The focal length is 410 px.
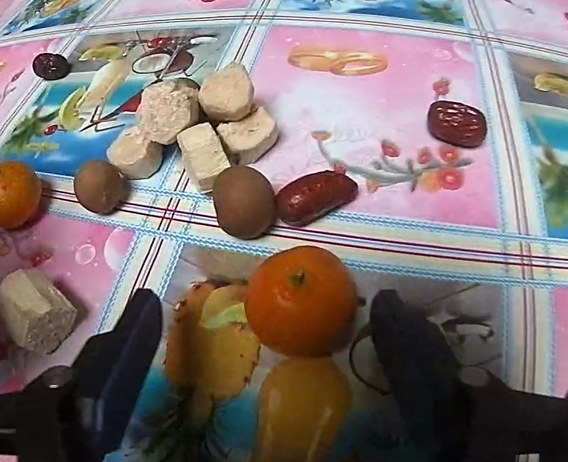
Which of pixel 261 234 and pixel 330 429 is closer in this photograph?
pixel 330 429

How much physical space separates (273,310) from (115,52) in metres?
0.213

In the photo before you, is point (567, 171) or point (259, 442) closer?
point (259, 442)

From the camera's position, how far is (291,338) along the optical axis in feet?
0.374

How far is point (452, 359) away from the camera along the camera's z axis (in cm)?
8.4

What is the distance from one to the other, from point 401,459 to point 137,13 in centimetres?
31.4

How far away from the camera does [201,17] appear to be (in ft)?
0.801

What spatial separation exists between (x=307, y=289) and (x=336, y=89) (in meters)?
0.120

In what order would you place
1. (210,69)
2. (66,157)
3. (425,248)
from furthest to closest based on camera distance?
(210,69)
(66,157)
(425,248)

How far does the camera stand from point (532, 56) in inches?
7.84

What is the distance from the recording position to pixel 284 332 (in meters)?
0.113

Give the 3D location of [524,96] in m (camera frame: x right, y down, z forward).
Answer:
(0.130, -0.068, 0.182)

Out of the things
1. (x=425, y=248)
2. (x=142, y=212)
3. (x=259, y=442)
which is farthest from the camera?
(x=142, y=212)

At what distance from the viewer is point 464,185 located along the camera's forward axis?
15.8cm

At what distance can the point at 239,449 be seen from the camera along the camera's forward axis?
115 millimetres

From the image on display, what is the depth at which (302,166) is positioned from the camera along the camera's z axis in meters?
0.171

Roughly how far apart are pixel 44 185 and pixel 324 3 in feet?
0.675

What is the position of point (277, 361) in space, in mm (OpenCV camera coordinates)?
(-2, 43, 130)

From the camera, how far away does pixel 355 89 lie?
0.193 meters

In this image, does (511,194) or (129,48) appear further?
(129,48)

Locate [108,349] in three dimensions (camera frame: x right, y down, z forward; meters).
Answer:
(-0.040, 0.028, 0.086)

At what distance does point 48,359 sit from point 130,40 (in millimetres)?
209

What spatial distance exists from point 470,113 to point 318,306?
11.1 cm
